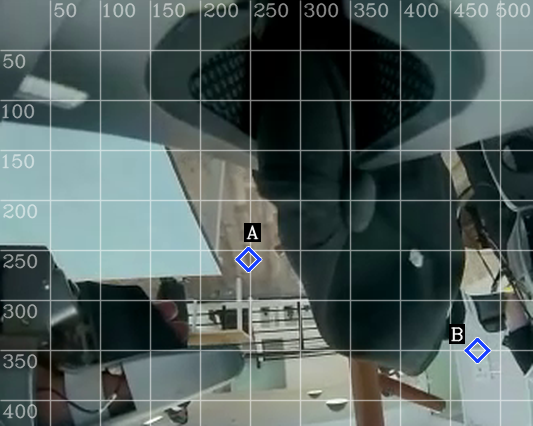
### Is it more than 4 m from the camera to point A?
No.

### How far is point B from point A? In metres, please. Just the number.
2.97

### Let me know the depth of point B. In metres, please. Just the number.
1.87

